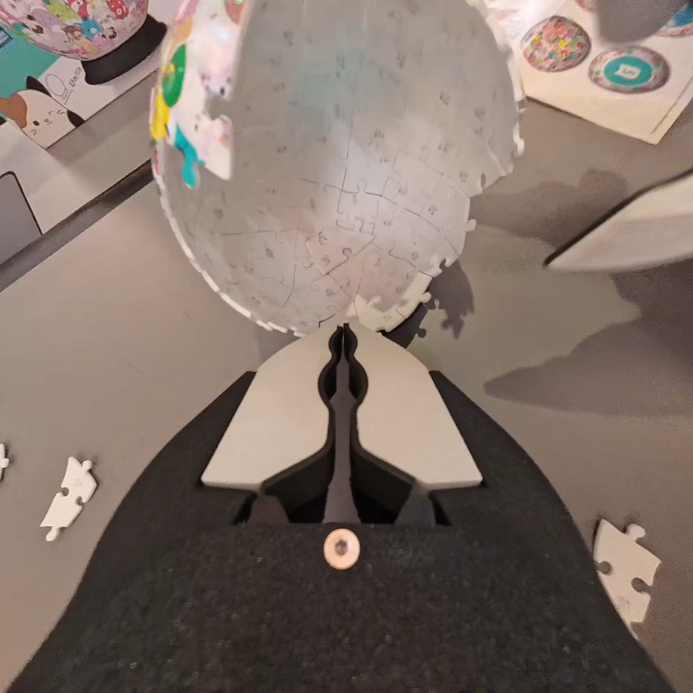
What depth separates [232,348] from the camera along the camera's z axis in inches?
7.41

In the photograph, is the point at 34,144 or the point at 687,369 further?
the point at 34,144

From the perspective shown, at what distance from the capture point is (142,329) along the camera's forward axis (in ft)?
0.66

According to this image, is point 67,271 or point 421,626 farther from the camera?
point 67,271

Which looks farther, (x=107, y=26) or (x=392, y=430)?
(x=107, y=26)

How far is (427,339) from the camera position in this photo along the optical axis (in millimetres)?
170

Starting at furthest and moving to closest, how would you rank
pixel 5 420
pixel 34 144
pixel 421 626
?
1. pixel 34 144
2. pixel 5 420
3. pixel 421 626

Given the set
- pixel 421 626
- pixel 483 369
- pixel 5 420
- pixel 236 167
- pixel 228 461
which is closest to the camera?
pixel 421 626

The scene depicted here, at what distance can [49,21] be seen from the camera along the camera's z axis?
0.21 metres

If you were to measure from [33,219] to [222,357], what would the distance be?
0.22 m

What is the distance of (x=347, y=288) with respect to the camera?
0.15 metres

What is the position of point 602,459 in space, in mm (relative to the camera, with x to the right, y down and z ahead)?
(125, 55, 142)

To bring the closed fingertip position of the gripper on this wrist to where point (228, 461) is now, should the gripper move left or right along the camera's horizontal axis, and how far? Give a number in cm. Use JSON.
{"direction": "left", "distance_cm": 2.6}

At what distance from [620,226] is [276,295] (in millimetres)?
113

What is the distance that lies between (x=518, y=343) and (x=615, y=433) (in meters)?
0.06

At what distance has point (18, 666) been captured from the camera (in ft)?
0.53

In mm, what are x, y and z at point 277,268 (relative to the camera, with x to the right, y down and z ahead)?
(-30, -34, 127)

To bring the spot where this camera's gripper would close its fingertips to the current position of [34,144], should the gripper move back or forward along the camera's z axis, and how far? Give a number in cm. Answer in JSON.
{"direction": "forward", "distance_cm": 12.5}

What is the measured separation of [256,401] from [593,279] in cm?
19.1

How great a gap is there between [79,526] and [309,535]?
0.21m

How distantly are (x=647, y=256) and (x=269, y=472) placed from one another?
110 millimetres

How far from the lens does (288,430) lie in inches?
2.95

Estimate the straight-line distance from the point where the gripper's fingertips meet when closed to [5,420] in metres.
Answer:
0.25

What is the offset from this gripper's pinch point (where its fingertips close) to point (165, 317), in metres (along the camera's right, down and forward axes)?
(-0.124, -0.011, 0.058)

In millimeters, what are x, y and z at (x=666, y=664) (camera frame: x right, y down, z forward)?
(133, 133, 121)

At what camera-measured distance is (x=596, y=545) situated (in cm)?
13.4

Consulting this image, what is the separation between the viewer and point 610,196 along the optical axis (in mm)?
173
